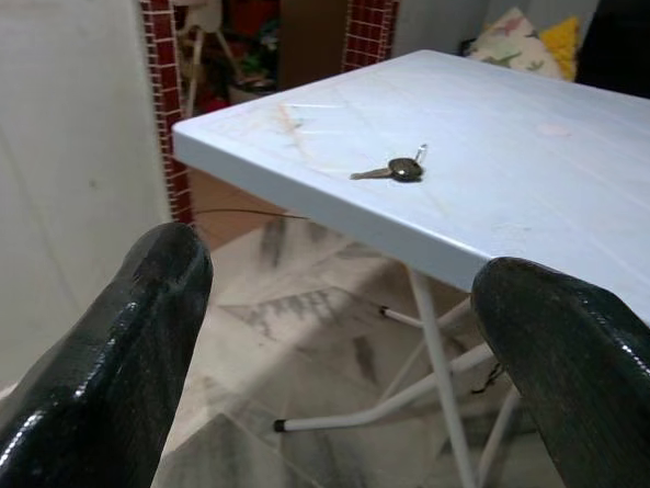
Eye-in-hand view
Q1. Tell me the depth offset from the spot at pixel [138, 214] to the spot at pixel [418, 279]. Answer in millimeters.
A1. Approximately -372 mm.

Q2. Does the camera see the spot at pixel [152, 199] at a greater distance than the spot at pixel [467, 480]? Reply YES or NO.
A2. YES.

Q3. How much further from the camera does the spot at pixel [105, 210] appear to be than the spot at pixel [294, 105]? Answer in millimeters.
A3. Approximately 303 mm.

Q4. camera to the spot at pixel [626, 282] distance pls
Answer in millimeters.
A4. Approximately 358 mm.

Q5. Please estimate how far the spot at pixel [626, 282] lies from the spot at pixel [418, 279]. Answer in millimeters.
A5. Approximately 319 mm.

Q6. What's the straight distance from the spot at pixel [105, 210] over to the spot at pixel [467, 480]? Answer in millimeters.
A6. Approximately 887 mm.

